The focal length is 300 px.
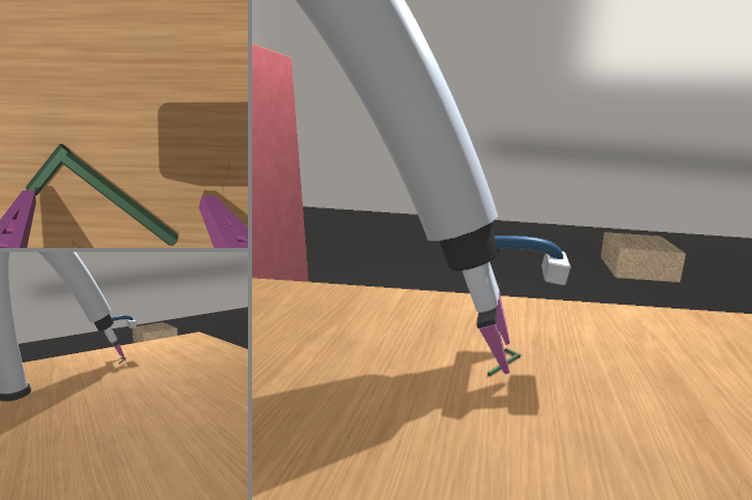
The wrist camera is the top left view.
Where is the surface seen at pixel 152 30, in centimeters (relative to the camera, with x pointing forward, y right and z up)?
(10.8, 1.0, 3.3)

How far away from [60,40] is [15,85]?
24mm

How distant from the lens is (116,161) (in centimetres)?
11.5

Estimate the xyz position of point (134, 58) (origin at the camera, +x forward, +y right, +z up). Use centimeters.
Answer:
(10.9, 0.3, 2.4)

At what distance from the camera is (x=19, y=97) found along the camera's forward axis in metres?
0.11

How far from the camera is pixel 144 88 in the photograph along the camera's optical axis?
11.1cm

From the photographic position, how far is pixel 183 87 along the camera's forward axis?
0.11 m

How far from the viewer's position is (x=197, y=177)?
11.9cm

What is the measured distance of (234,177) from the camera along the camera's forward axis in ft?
0.40

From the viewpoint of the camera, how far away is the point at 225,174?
120mm

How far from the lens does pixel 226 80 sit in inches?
4.49

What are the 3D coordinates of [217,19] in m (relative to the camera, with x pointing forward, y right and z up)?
(0.110, 0.032, 0.037)

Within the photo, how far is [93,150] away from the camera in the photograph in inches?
4.46
